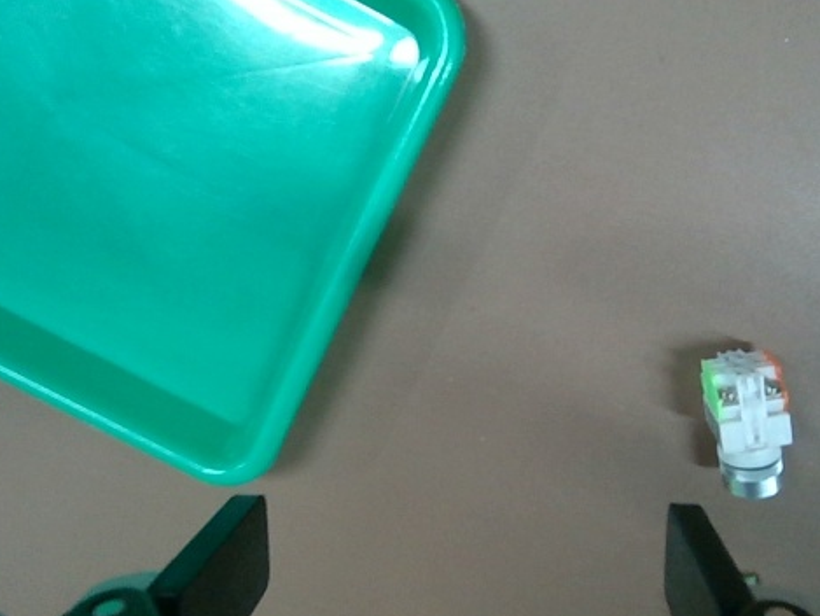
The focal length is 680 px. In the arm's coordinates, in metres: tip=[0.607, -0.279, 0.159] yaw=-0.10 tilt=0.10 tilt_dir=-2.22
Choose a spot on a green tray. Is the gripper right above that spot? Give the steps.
Green tray: pixel (200, 81)
Spot straight below the gripper: (506, 356)
Error right in the image ~ -0.137 m
Error up in the image ~ 0.132 m
Image right, in the arm's axes = (cos(yaw), sin(yaw)) = (cos(-0.10), sin(-0.10)) = (0.995, -0.100)
Image up, in the arm's axes = (-sin(yaw), cos(yaw)) = (0.100, 0.995)
Move = error right * image right + error up * image up = -0.137 * (0.995, -0.100) + 0.132 * (0.100, 0.995) = (-0.123, 0.145) m
Goal = tip + move = (0.607, -0.279) + (-0.123, 0.145) = (0.484, -0.134) m
Length of the move = sqrt((-0.123)**2 + 0.145**2) = 0.190 m
Lined up (within 0.02 m)? 0.190 >= 0.02, so no
